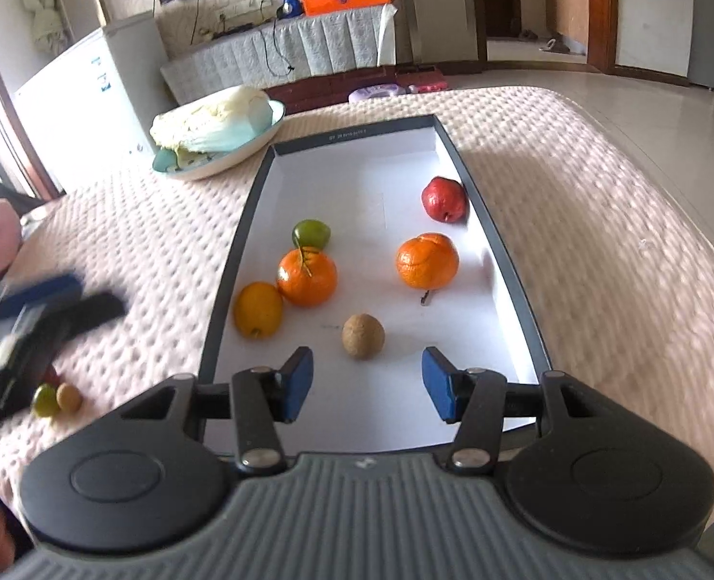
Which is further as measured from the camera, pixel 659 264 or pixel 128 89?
pixel 128 89

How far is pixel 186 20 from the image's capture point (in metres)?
1.50

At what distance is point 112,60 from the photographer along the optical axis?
1131mm

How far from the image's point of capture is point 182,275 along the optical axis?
296 millimetres

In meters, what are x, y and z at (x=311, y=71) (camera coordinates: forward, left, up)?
(1.476, 0.227, 1.039)

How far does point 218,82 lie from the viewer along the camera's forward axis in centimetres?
150.1

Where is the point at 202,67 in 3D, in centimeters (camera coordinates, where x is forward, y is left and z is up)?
(142.5, 79.4, 110.2)

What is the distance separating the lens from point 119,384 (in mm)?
229

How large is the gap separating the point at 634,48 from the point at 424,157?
101.27 inches

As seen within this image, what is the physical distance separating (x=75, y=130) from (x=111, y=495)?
2.21 meters

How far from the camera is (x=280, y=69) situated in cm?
145.6

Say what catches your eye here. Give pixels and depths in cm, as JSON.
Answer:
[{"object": "Chinese cabbage", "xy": [217, 126], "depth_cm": 38.7}, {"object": "red fruit", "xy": [442, 198], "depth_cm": 25.0}, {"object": "brown kiwi", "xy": [363, 335], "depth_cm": 19.3}, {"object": "green fruit", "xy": [310, 233], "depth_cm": 25.8}, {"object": "long grey tray", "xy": [511, 280], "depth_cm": 18.1}, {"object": "yellow-orange fruit", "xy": [258, 309], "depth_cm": 21.5}]

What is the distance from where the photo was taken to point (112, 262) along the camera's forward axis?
13.36 inches

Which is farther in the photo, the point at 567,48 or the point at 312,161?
the point at 567,48

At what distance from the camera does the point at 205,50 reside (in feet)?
4.44

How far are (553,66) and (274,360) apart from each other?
2594mm

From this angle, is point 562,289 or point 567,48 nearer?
point 562,289

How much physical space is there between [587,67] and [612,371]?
8.741 feet
